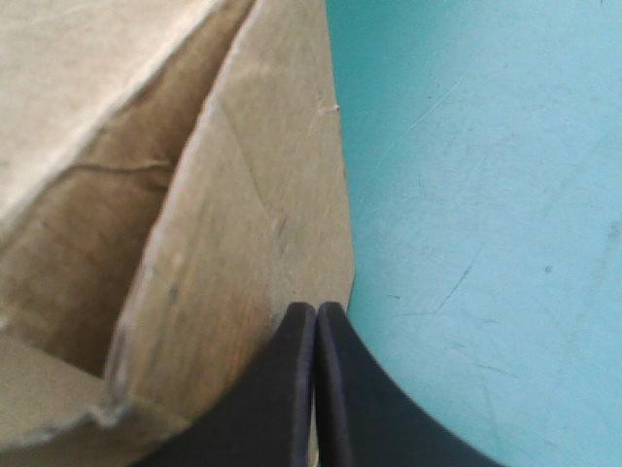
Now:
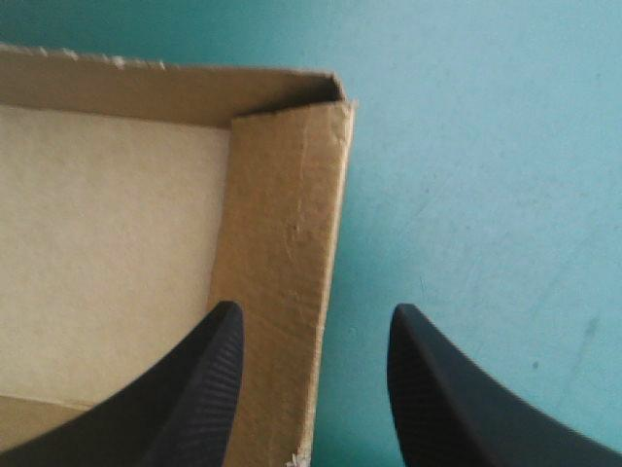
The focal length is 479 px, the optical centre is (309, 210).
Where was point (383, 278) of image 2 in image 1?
[378, 175]
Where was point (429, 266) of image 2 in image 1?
[427, 164]
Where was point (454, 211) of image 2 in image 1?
[456, 115]
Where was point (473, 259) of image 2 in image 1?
[475, 158]
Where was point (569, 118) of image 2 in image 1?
[574, 36]
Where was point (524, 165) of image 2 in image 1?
[529, 75]
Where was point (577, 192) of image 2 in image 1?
[588, 98]
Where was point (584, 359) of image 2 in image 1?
[608, 266]
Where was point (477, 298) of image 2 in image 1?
[479, 196]
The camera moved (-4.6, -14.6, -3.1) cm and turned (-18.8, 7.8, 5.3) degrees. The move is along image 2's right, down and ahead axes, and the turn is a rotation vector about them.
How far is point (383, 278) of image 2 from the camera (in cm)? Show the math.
Match in image 1: (378, 175)
Lens distortion: small
With the camera's turn undone = (378, 175) rotated by (18.8, -7.8, -5.3) degrees = (303, 4)
Disparity in y = 4 − 278 = -274 px
Pixels from centre = 4 − 210 = -206 px
Depth = (focal length × move down − pixels from centre × move ahead) ÷ disparity = (479 × (-14.6) − (-206) × (-3.1)) ÷ (-274) = (-6993.4 − 638.6) ÷ (-274) = -7632 ÷ (-274) = 27.9 cm
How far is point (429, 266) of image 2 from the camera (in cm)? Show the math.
Match in image 1: (427, 164)
Lens distortion: small
With the camera's turn undone = (427, 164) rotated by (18.8, -7.8, -5.3) degrees = (354, -12)
Disparity in y = -12 − 266 = -278 px
Pixels from centre = -12 − 210 = -222 px
Depth = (focal length × move down − pixels from centre × move ahead) ÷ disparity = (479 × (-14.6) − (-222) × (-3.1)) ÷ (-278) = (-6993.4 − 688.2) ÷ (-278) = -7681.6 ÷ (-278) = 27.6 cm
